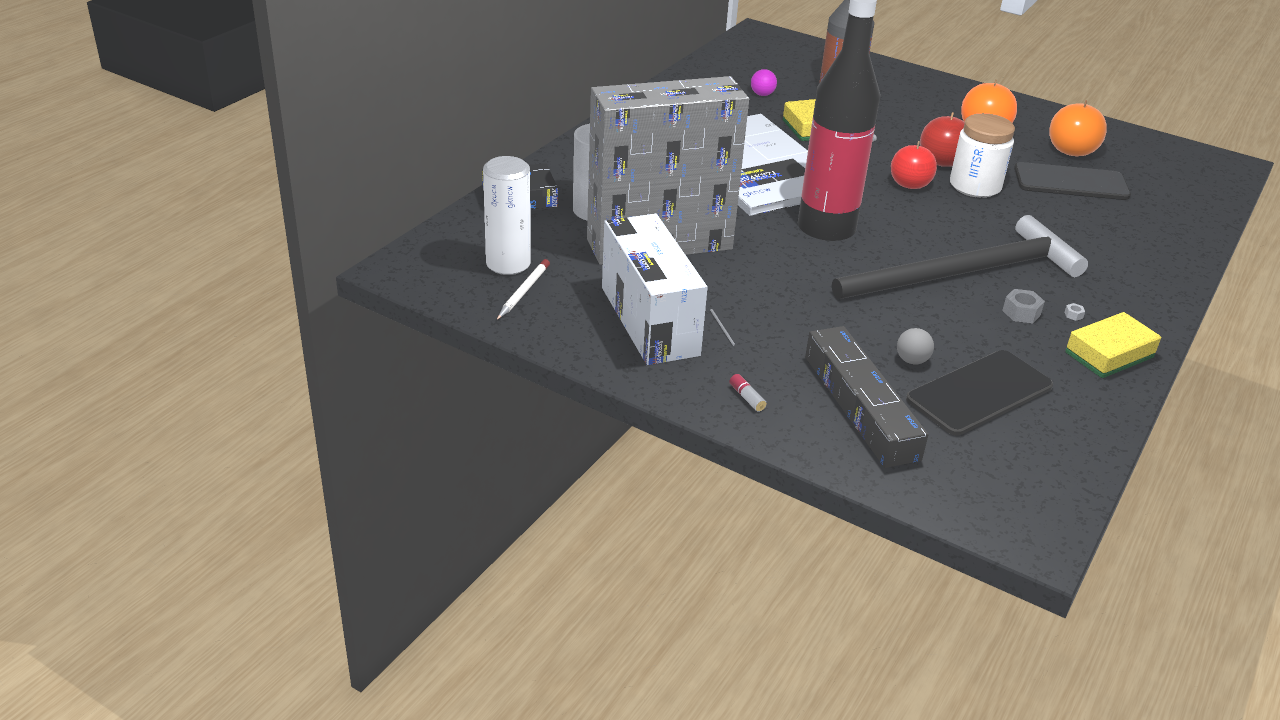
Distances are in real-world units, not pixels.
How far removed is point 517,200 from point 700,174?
0.22 metres

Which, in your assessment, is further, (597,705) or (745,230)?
(597,705)

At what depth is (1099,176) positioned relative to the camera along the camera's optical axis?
5.638 feet

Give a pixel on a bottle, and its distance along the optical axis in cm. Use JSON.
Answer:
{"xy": [841, 134], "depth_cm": 147.2}

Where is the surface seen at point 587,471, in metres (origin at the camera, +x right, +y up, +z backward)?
(-0.101, -0.214, -2.362)

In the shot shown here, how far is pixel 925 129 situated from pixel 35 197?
7.668 ft

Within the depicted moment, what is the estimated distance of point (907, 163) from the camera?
1644mm

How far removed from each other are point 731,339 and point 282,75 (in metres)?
0.56

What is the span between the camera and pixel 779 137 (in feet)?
5.76

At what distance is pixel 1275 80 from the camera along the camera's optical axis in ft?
13.26

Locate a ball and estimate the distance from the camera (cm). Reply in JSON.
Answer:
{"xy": [915, 346], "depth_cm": 133.2}

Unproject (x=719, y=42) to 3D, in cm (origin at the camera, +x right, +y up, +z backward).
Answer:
(13.3, 53.0, -205.4)

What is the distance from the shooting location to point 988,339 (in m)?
1.40

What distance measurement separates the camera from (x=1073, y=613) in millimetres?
2132

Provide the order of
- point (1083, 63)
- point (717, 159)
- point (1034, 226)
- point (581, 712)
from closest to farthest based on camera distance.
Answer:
point (717, 159)
point (1034, 226)
point (581, 712)
point (1083, 63)

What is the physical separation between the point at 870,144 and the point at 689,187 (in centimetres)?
23.4

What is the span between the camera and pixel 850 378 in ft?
4.17

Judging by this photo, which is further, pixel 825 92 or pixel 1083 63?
pixel 1083 63

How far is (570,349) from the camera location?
4.426 feet
